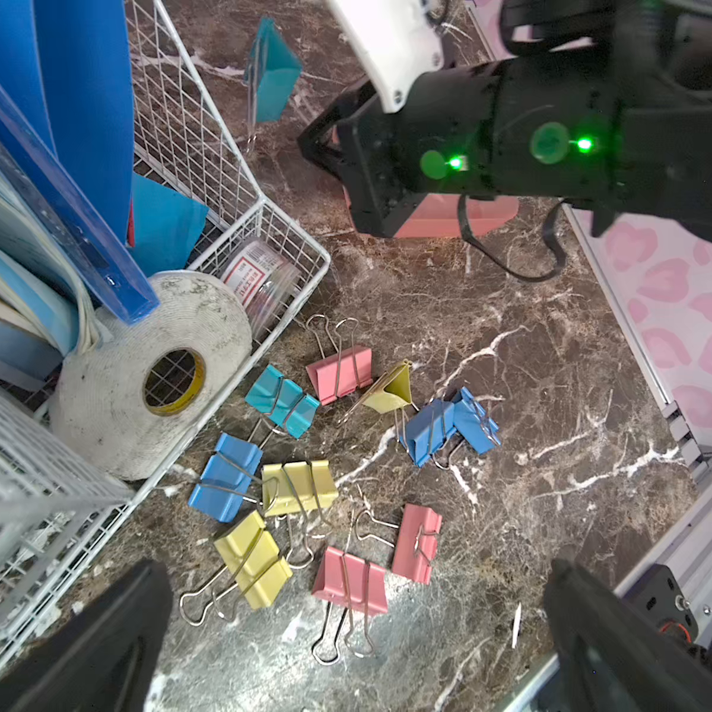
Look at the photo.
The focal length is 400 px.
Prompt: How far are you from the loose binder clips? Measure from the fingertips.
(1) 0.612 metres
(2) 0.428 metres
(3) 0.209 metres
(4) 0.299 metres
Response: (3)

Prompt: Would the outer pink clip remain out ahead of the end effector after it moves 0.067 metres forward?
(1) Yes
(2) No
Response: (1)

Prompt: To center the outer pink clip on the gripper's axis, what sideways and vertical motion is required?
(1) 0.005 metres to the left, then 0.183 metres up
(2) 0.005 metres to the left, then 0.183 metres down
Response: (2)

